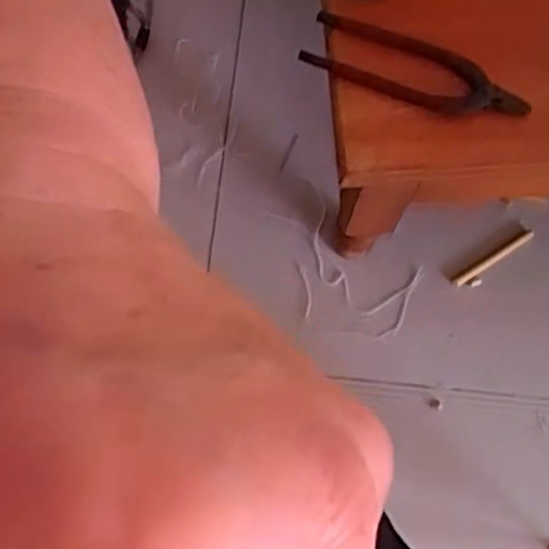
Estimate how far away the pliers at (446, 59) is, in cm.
50.2
